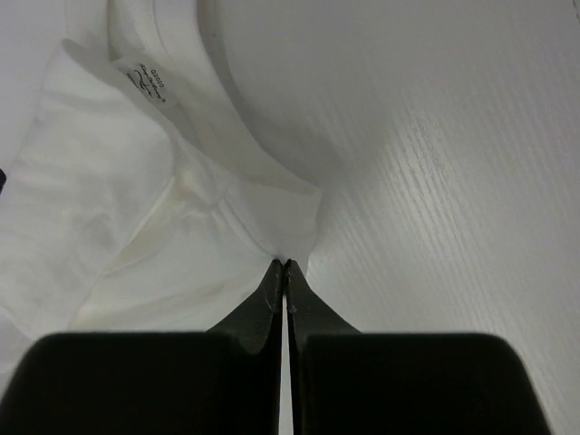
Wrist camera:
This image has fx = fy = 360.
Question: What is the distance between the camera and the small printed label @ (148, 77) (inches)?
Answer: Approximately 6.6 in.

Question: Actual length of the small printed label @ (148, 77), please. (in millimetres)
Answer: I'd put the small printed label @ (148, 77) at 30 mm.

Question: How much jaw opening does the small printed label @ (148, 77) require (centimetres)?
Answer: Maybe 1.4 cm.

